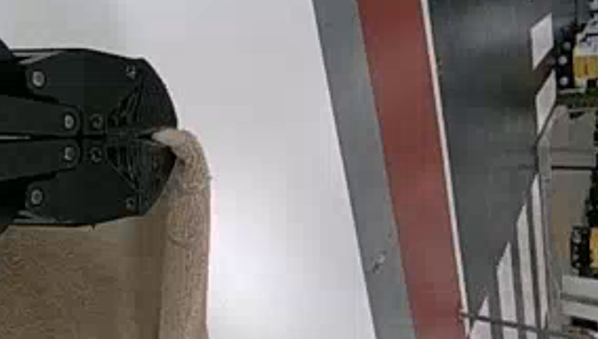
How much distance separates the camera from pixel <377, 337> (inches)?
94.6 in

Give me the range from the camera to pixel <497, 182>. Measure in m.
4.426 m

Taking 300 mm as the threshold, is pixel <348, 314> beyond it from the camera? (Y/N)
Y

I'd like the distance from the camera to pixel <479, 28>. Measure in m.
3.860 m

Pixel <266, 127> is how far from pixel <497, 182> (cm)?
442.7 cm

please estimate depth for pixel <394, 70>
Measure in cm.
252.8 cm

